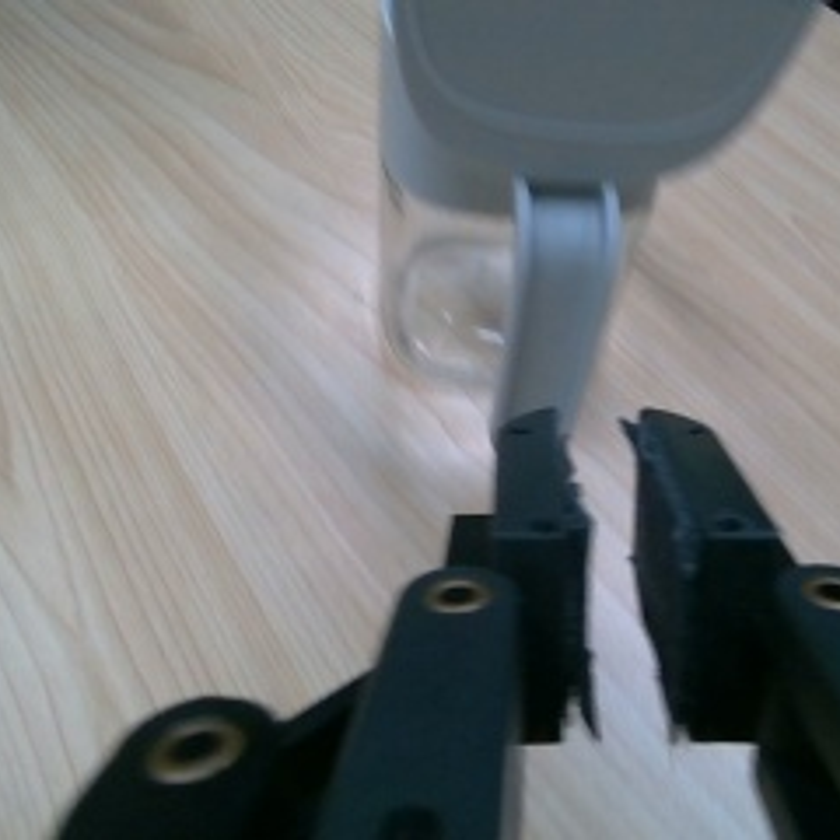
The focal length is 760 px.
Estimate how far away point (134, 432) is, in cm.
21.7
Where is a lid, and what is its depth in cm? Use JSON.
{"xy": [568, 89], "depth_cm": 14.9}
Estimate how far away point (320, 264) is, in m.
0.268
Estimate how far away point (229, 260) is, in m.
0.262
